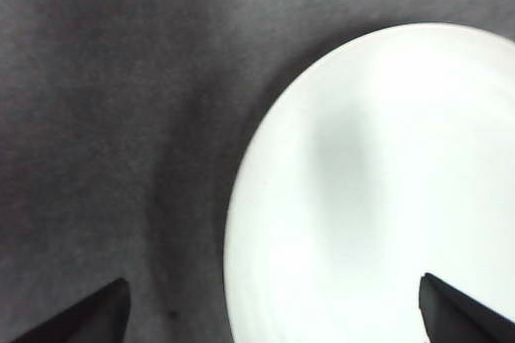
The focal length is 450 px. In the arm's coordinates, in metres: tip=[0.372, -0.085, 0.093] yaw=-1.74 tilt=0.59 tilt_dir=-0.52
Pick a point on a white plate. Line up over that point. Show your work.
White plate: at (424, 150)
Spot straight below the gripper: (248, 282)
Gap right in the image ≈ 0.088 m
Gap up in the image ≈ 0.062 m
Image right, in the arm's axes = (cos(yaw), sin(yaw)) = (cos(-1.74), sin(-1.74)) = (-0.168, -0.986)
Image up, in the arm's axes = (-sin(yaw), cos(yaw)) = (0.986, -0.168)
Move = gap right * image right + gap up * image up = 0.088 * (-0.168, -0.986) + 0.062 * (0.986, -0.168) = (0.046, -0.097) m
New position = tip + move = (0.372, -0.085) + (0.046, -0.097) = (0.418, -0.182) m
Distance to move = sqrt(0.046^2 + (-0.097)^2) = 0.107 m
Lined up before moving (within 0.02 m)? 0.107 >= 0.02, so no
